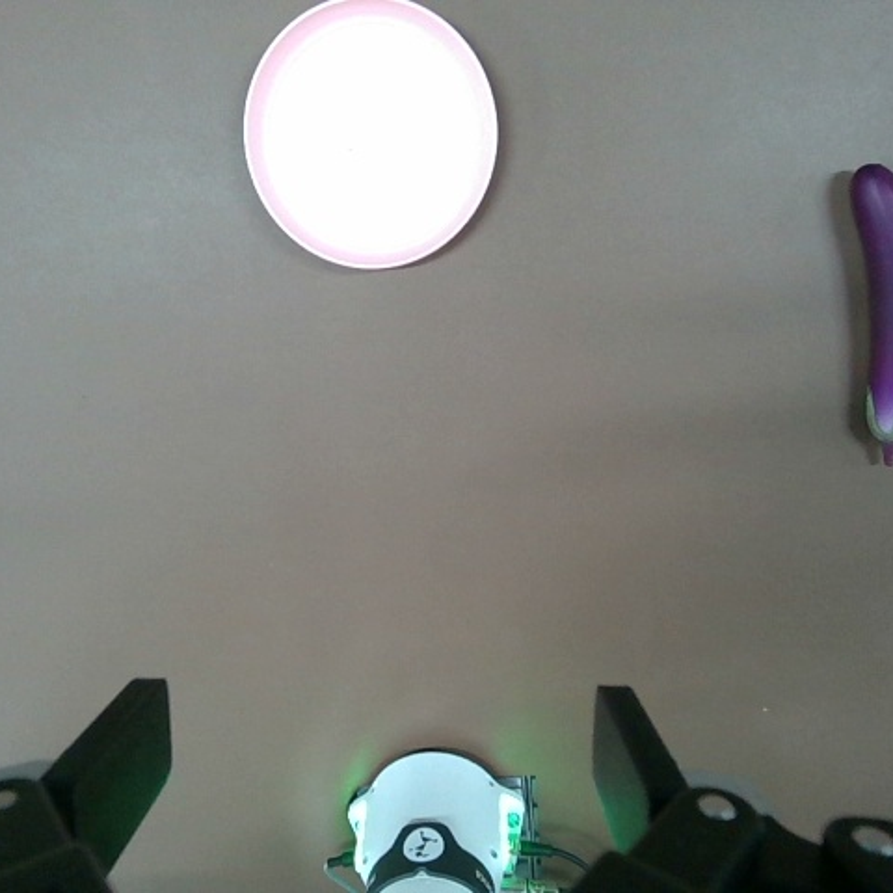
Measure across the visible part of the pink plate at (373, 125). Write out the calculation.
True size ~ 19.6 cm
Edges: (244, 134), (495, 134)
Apparent size = 495 - 244 = 251 px
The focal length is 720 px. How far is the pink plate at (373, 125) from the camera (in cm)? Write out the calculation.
Depth = focal length * true size / apparent size = 720 * 19.6 / 251 = 56.2 cm
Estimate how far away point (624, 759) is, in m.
0.126
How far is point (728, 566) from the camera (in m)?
0.679
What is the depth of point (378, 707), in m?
0.745
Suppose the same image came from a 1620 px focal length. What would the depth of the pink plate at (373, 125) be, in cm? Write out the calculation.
Depth = focal length * true size / apparent size = 1620 * 19.6 / 251 = 126.5 cm
